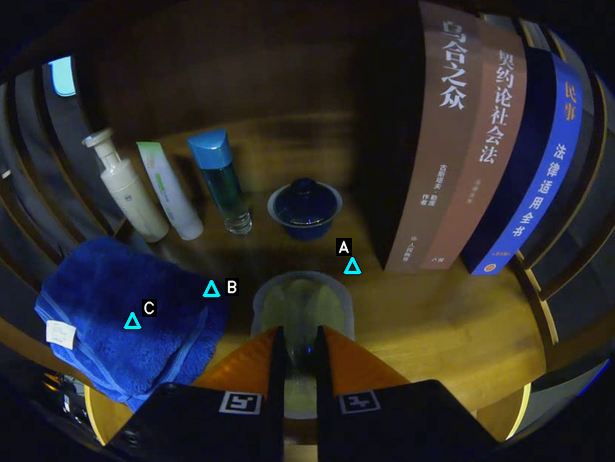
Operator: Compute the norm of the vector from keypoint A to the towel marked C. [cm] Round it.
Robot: 21 centimeters
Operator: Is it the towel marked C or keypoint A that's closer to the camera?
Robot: the towel marked C
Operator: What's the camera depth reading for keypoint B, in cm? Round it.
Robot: 18 centimeters
